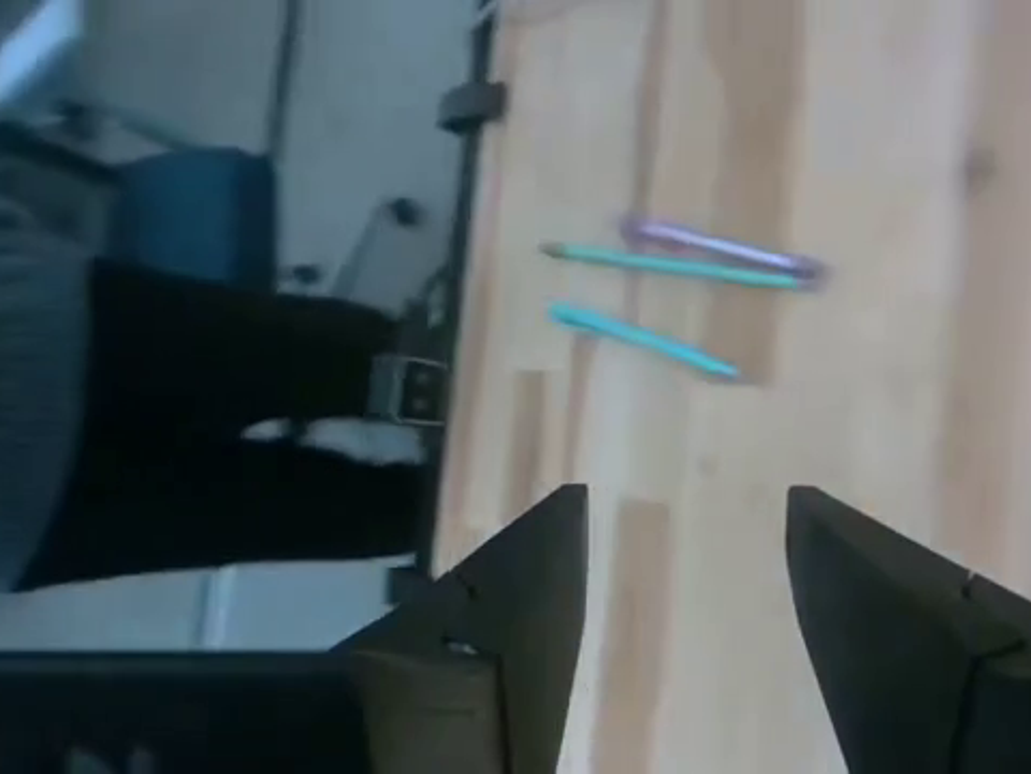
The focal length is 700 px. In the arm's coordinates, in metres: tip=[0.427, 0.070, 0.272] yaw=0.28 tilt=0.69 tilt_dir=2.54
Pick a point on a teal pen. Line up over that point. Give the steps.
Teal pen: at (565, 312)
Spot straight below the gripper: (899, 502)
Gap right in the picture ≈ -0.199 m
Gap up in the picture ≈ 0.124 m
Picture right, in the arm's axes = (cos(yaw), sin(yaw)) = (cos(0.28), sin(0.28)) = (0.961, 0.276)
Picture up, in the arm's axes = (-sin(yaw), cos(yaw)) = (-0.276, 0.961)
Move = gap right * picture right + gap up * picture up = -0.199 * (0.961, 0.276) + 0.124 * (-0.276, 0.961) = (-0.225, 0.064) m
Goal = tip + move = (0.427, 0.070) + (-0.225, 0.064) = (0.202, 0.134) m
Distance to move = sqrt((-0.225)^2 + 0.064^2) = 0.234 m
Lined up to begin with (within 0.02 m)? 0.234 >= 0.02, so no
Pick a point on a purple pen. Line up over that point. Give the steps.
Purple pen: at (643, 228)
Spot straight below the gripper: (899, 502)
Gap right in the picture ≈ -0.142 m
Gap up in the picture ≈ 0.172 m
Picture right, in the arm's axes = (cos(yaw), sin(yaw)) = (cos(0.28), sin(0.28)) = (0.961, 0.276)
Picture up, in the arm's axes = (-sin(yaw), cos(yaw)) = (-0.276, 0.961)
Move = gap right * picture right + gap up * picture up = -0.142 * (0.961, 0.276) + 0.172 * (-0.276, 0.961) = (-0.184, 0.126) m
Goal = tip + move = (0.427, 0.070) + (-0.184, 0.126) = (0.243, 0.196) m
Distance to move = sqrt((-0.184)^2 + 0.126^2) = 0.223 m
Lined up to begin with (within 0.02 m)? 0.223 >= 0.02, so no
